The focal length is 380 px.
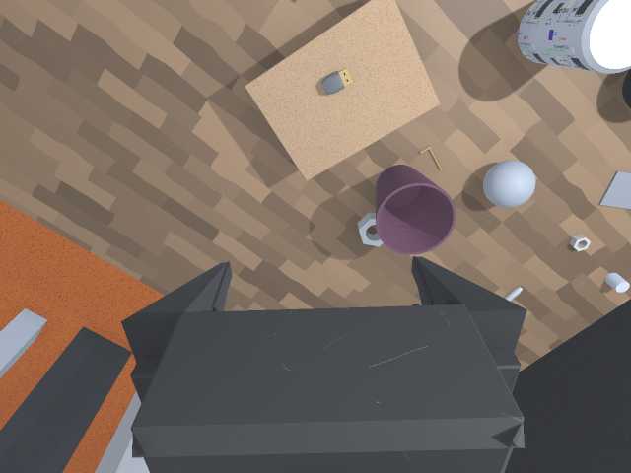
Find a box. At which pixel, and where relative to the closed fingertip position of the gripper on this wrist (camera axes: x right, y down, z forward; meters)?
[362, 102], offset (0.045, -0.145, 0.251)

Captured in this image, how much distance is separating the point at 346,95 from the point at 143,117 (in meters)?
0.248

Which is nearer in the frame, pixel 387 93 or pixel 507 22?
pixel 387 93

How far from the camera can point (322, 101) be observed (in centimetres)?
38.8

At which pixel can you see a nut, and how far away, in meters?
[367,236], 0.517 meters

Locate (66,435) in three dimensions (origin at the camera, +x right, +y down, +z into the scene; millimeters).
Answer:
(-934, 745, 1443)

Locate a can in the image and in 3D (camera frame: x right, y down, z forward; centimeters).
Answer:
(578, 34), at (21.4, -16.4, 31.4)

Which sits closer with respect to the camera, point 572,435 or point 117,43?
point 117,43

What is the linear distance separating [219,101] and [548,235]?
46.6 cm

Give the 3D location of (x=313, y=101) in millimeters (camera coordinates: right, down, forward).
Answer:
(-2, -136, 388)

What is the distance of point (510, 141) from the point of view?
1.535 feet

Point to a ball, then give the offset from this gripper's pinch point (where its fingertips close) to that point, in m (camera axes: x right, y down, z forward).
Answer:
(509, 183), offset (0.219, -0.071, 0.302)

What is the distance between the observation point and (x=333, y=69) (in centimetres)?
37.3

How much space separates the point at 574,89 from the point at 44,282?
1.959m

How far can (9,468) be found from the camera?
127.1cm

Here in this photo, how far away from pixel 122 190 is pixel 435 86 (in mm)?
410

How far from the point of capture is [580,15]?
0.313m

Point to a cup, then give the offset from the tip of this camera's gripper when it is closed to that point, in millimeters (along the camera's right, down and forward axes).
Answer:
[412, 211], offset (121, -42, 352)

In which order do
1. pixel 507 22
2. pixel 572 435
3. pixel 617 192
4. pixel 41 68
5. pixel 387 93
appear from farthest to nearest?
pixel 572 435, pixel 617 192, pixel 41 68, pixel 507 22, pixel 387 93

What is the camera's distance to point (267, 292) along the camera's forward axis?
1.901 ft

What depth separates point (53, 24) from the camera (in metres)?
0.414

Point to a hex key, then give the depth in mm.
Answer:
[433,155], 474 mm

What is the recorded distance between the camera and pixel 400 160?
1.577 feet
